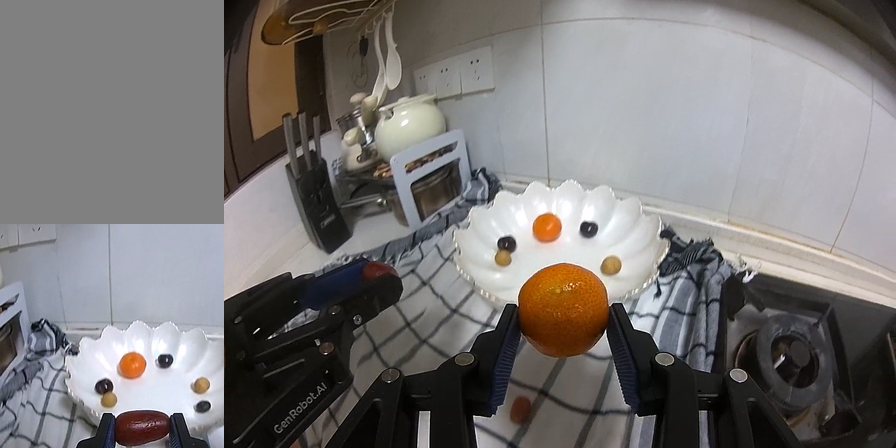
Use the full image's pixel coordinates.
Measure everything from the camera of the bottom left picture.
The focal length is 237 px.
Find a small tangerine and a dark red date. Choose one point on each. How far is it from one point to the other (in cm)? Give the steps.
Small tangerine: at (132, 364), depth ≈ 39.9 cm
Dark red date: at (142, 426), depth ≈ 11.3 cm
Gap in the image plane ≈ 2.8 cm
Depth gap = 39.9 - 11.3 = 28.6 cm
Total distance = √(gap in the image plane² + depth gap²) = √(2.8² + 28.6²) = 28.7 cm
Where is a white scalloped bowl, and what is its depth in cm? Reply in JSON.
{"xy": [217, 351], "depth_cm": 41.4}
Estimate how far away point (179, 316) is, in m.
0.481
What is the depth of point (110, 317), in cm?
48.9
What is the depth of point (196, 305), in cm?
46.5
